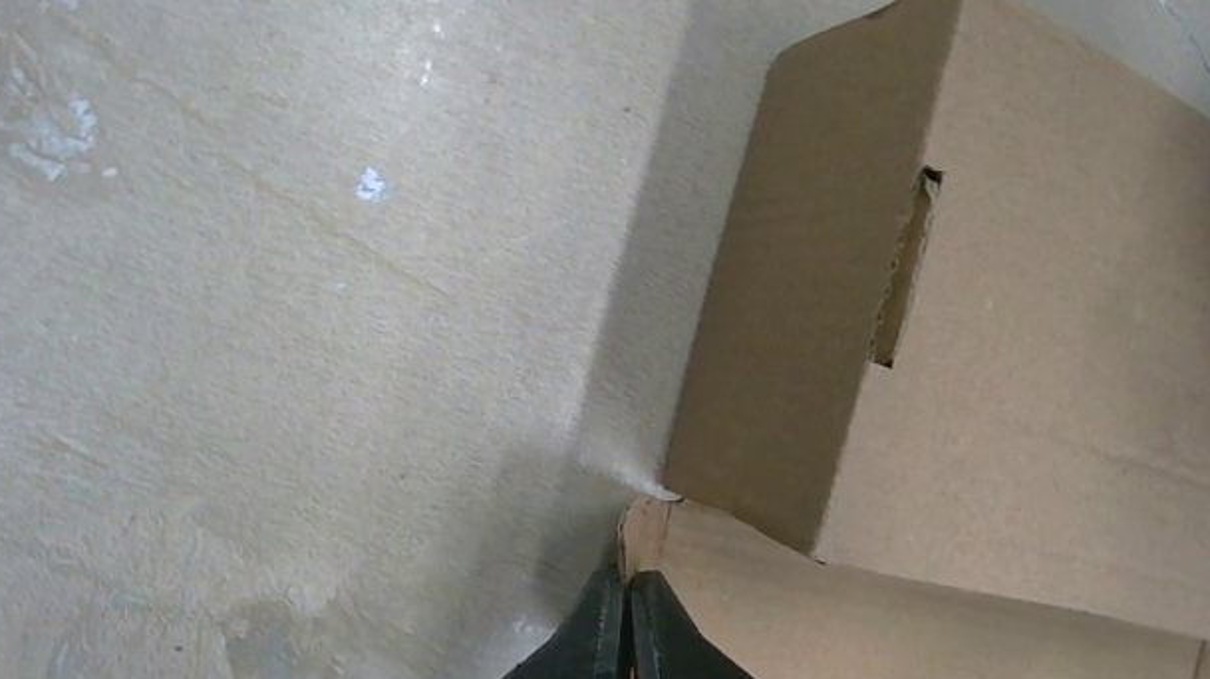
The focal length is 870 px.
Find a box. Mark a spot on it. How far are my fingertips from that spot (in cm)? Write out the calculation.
Where the fingertips would meet: pixel (628, 562), depth ≈ 14.8 cm
Box: pixel (1036, 278), depth ≈ 13.8 cm
Ahead = object depth - fingertip depth = 13.8 - 14.8 = -1.0 cm
Right of the fingertips ≈ 6.5 cm
Down from the fingertips ≈ -4.7 cm
Distance = √(ahead² + right² + down²) = √((-1.0)² + 6.5² + (-4.7)²) = 8.1 cm
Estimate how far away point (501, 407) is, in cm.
15.8
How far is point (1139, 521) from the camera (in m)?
0.155
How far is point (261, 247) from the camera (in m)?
0.140
